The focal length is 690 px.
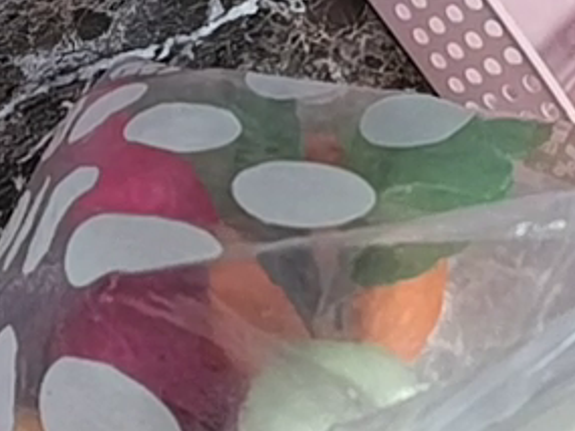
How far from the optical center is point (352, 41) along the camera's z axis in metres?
0.337

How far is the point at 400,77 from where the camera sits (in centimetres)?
34.4

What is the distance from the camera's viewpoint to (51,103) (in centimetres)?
28.1

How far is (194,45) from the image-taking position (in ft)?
1.005

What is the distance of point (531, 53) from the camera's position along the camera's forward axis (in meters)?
0.273

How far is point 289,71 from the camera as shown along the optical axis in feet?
1.059

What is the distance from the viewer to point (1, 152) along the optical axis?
271 millimetres

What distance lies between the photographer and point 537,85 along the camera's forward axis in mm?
279

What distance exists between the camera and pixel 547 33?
38.5cm
